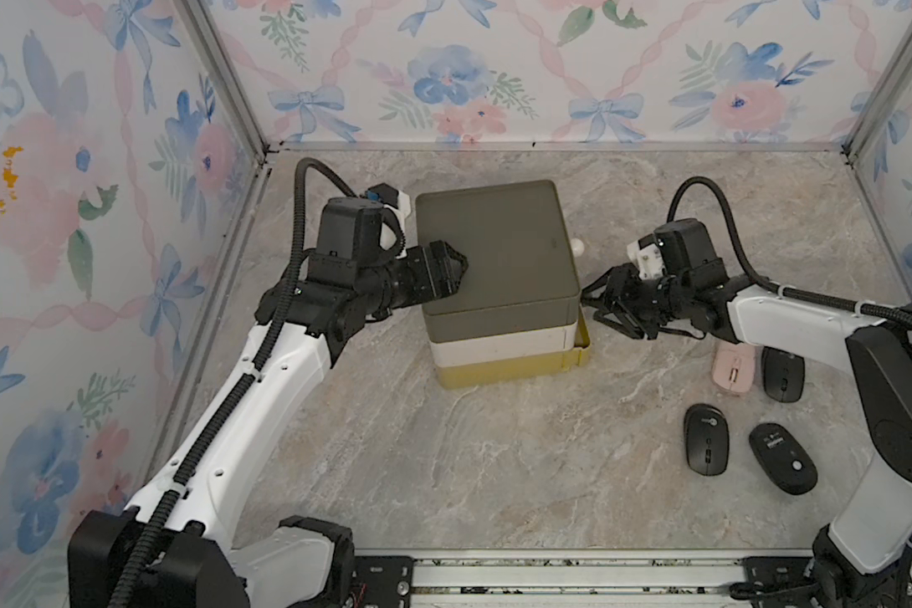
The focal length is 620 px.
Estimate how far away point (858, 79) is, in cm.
115.2
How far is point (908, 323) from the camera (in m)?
0.510
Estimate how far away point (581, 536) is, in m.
0.802
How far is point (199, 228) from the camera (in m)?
1.072
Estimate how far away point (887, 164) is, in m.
1.195
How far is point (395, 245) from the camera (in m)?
0.687
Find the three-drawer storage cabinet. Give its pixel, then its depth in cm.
(515, 309), 77.3 cm
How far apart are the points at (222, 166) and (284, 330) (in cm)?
72.5
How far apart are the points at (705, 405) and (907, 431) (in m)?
0.434
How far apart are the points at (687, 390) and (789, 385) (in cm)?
14.5
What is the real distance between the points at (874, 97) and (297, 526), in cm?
116.9
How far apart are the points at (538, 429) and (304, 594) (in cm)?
36.4
